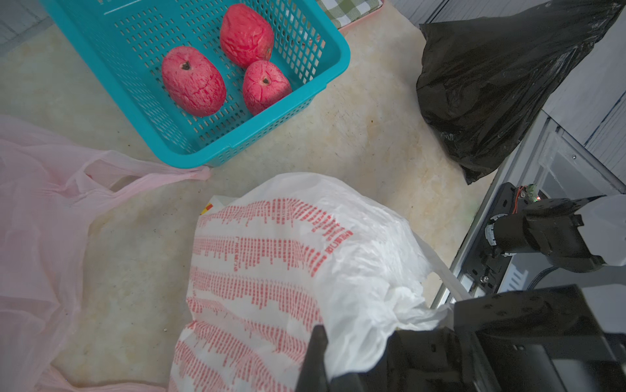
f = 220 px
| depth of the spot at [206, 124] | 32.1 cm |
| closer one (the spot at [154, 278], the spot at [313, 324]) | The spot at [313, 324] |
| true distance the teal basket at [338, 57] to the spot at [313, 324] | 29.0 cm |
